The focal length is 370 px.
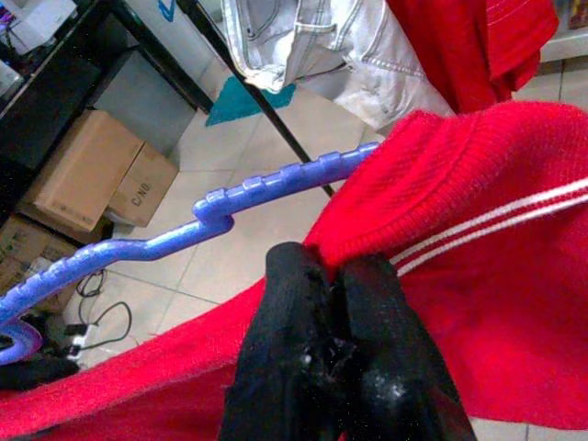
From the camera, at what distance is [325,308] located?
0.068m

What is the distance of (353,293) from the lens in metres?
0.071

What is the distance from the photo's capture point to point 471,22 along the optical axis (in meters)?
0.434

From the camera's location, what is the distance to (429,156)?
80 millimetres

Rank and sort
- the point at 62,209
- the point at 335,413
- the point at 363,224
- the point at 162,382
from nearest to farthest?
the point at 335,413 → the point at 363,224 → the point at 162,382 → the point at 62,209

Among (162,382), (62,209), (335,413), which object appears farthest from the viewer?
(62,209)

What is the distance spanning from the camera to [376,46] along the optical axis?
459 millimetres

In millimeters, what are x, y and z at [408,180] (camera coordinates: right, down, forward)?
(25, -8, 80)

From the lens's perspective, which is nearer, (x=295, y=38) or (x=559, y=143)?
(x=559, y=143)

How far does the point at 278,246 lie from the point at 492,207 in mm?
51

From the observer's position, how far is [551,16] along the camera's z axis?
387 mm

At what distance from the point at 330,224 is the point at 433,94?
537 millimetres

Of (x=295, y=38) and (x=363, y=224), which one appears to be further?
(x=295, y=38)

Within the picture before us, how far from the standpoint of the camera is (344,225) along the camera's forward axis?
86 mm

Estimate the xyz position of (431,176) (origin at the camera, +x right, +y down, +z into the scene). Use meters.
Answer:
(0.029, -0.008, 0.078)

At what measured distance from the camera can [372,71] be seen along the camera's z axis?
0.487 m

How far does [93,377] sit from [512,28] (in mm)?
464

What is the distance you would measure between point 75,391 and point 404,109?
523mm

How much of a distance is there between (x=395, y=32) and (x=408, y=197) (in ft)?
1.484

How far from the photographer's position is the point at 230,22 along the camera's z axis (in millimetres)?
586

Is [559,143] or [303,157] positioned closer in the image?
[559,143]

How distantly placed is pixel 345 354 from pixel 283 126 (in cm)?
80.4

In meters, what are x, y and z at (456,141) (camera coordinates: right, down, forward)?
(0.034, -0.016, 0.078)
